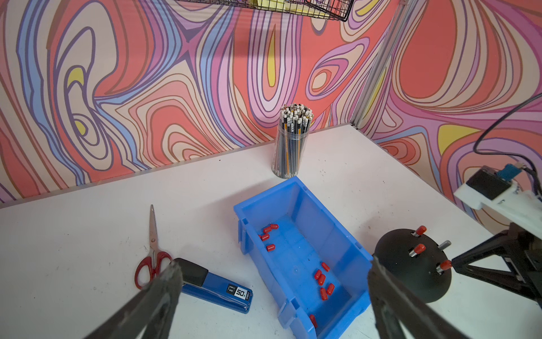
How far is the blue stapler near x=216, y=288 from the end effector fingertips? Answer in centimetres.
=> approx. 27.2 centimetres
